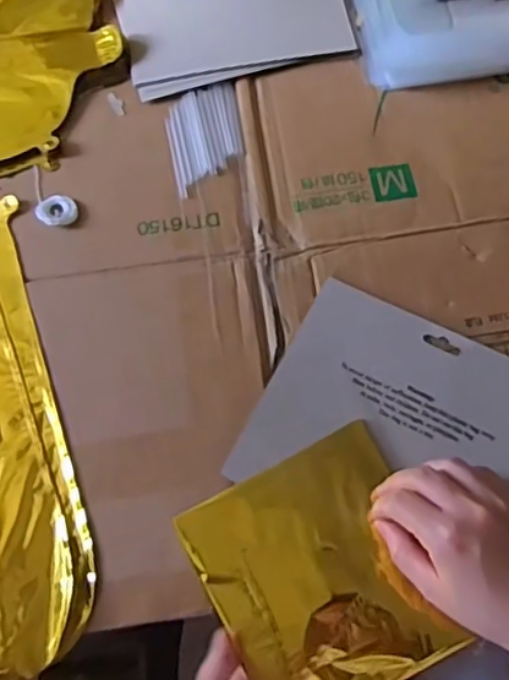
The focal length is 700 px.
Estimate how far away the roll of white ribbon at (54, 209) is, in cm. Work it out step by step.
Opposite edges: (33, 211), (79, 211)
Real size: about 3.5 cm
Size in pixels = 79 - 33 = 46 px
Depth = focal length * real size / size in pixels = 700 * 3.5 / 46 = 53.3 cm
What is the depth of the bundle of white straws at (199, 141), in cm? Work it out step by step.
Opposite edges: (231, 85), (182, 198)
Real size: about 10.2 cm
Size in pixels = sqrt((231 - 182)^2 + (198 - 85)^2) = 123 px
Depth = focal length * real size / size in pixels = 700 * 10.2 / 123 = 58.0 cm
